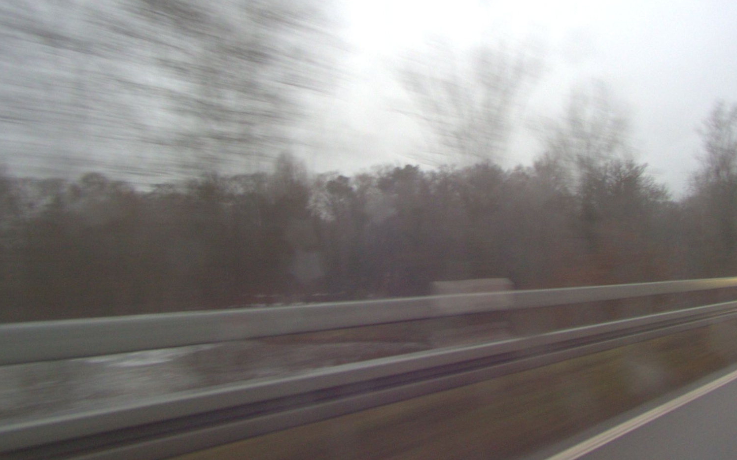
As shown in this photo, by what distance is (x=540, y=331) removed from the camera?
10553mm

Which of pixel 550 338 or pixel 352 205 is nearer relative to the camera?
pixel 550 338

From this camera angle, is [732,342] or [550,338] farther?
[550,338]

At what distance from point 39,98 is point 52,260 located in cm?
184

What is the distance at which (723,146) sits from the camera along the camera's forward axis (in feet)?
65.2

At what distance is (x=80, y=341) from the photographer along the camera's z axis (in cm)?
615

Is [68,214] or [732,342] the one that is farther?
[732,342]

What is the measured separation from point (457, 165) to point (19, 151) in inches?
360

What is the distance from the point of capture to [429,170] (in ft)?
37.5

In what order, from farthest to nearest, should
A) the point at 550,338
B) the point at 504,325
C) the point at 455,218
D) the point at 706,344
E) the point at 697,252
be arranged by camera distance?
the point at 697,252, the point at 455,218, the point at 550,338, the point at 504,325, the point at 706,344

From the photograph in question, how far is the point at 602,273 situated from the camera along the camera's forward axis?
49.3ft

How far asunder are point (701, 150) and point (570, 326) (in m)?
18.9

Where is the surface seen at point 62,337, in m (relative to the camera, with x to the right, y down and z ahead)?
(-3.69, 1.26, 6.10)

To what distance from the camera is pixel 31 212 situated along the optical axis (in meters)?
5.17

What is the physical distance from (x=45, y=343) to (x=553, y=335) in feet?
32.1

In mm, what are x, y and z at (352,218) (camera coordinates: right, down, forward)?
(-2122, -1466, 67549)

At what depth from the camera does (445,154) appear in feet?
41.3

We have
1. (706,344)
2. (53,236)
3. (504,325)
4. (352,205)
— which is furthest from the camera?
(352,205)

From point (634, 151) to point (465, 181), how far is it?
8.92 meters

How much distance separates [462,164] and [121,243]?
8.12 m

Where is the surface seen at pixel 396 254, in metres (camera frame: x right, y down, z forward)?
(0.75, 0.62, 12.74)

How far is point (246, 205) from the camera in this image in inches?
284

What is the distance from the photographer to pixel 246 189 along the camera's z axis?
832cm
